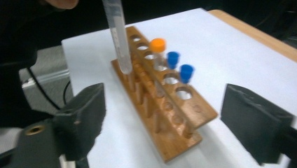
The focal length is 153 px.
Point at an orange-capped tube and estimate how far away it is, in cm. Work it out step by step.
Position in the image: (157, 45)
Endpoints: (157, 38), (158, 70)
Size in pixels = sqrt((158 - 157)**2 + (70 - 38)**2) = 32 px
Real size ~ 4.6 cm
Distance from the camera = focal length * real size / size in pixels = 153 * 4.6 / 32 = 22.0 cm
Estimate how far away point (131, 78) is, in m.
0.256
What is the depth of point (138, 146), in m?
0.238
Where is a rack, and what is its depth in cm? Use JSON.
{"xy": [175, 118], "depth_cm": 25.2}
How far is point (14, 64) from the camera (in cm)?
30.6
